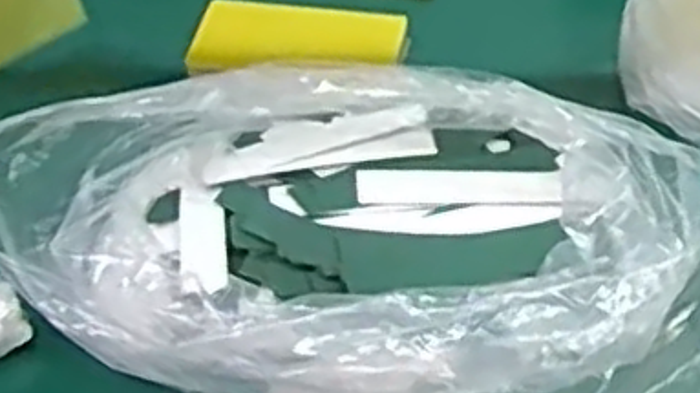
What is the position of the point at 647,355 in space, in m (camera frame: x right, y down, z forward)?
(0.157, 0.084, 0.583)

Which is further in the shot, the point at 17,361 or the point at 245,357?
the point at 17,361

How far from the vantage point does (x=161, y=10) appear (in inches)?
31.82

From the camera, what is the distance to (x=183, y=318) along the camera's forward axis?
22.49 inches

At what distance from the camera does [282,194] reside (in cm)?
63.6

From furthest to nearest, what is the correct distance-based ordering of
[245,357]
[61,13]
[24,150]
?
1. [61,13]
2. [24,150]
3. [245,357]

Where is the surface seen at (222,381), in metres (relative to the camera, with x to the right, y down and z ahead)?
(-0.063, 0.091, 0.547)

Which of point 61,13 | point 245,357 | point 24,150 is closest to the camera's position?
point 245,357

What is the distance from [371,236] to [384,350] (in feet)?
0.316

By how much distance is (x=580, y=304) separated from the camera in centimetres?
54.8

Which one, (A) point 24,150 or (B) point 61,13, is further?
(B) point 61,13

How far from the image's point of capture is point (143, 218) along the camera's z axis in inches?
23.96

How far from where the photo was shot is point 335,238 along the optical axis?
610 millimetres

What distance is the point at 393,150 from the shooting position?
26.05 inches

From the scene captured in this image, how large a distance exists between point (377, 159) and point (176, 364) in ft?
0.606

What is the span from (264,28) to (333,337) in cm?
32.4

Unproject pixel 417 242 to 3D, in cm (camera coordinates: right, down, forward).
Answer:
(3.8, 2.6, 62.1)

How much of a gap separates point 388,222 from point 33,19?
0.300 meters

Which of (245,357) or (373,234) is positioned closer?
(245,357)

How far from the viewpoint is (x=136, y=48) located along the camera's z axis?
788 millimetres

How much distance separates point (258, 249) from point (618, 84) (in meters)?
0.275

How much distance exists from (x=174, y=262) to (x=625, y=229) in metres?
0.245

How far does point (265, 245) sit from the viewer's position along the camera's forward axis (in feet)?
1.993
